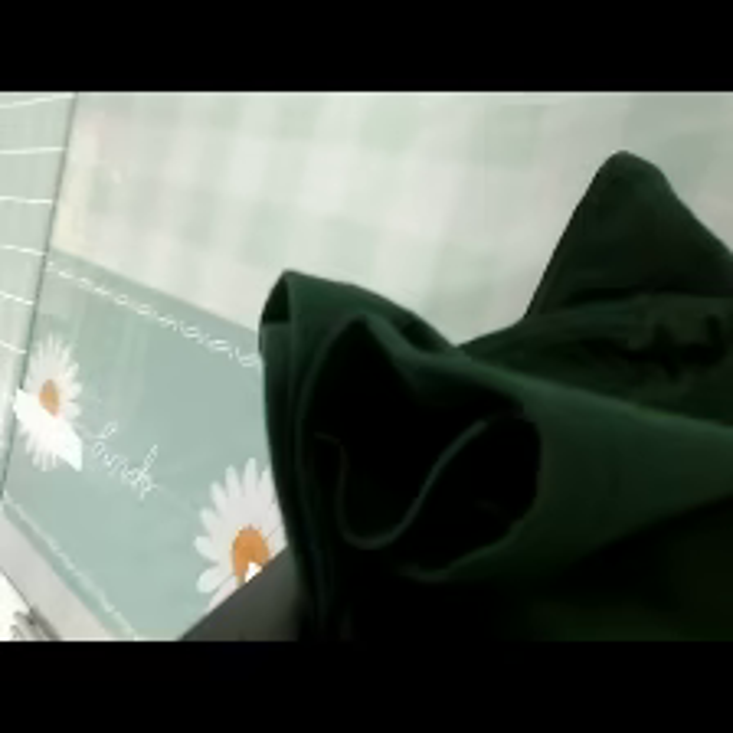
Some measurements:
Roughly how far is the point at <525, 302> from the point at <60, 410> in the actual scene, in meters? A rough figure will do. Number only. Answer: 0.49
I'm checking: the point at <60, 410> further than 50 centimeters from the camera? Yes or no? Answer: Yes.
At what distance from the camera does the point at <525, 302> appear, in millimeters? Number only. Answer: 344
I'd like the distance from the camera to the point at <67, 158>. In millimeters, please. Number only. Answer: 704
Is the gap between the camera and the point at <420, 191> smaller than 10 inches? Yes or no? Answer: No.
